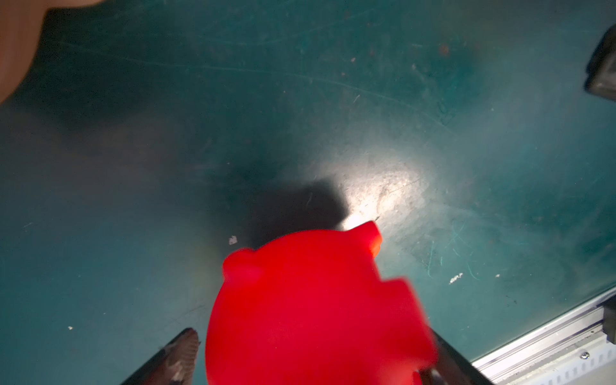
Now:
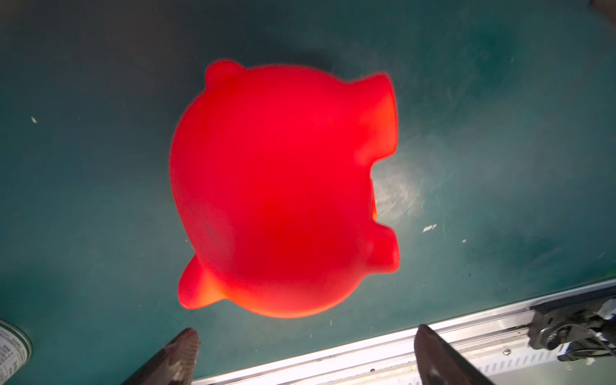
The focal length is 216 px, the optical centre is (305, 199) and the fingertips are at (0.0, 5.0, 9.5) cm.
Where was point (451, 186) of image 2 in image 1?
[466, 236]
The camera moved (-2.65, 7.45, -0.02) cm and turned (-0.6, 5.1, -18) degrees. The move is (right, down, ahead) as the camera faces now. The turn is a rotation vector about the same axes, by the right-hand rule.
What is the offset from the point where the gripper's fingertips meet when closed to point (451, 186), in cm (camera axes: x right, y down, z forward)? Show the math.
In image 1: (466, 236)
Lens distortion: small
With the camera's turn undone = (466, 236) rotated by (0.6, -5.1, 18) degrees = (420, 274)
Shift in y = 274 − 186 = 88 px
Pixels from centre = 274 − 199 = 75 px
Depth = (focal length × move down − pixels from centre × move ahead) ÷ shift = (216 × 7.45 − 75 × (-0.02)) ÷ 88 = (1609.2 − (-1.5)) ÷ 88 = 1610.7 ÷ 88 = 18.3 cm
Right of the camera = (x − centre x) × depth ÷ focal length = (451 − 305) × 18.3 ÷ 216 = 12.4 cm
Down from the camera = (y − centre y) × depth ÷ focal length = (186 − 199) × 18.3 ÷ 216 = -1.1 cm
Offset = (right, down, depth) − fingertips = (12.4, -1.1, 18.3) − (0.0, 5.0, 9.5) = (12.4, -6.1, 8.8) cm
Between the fingers? no
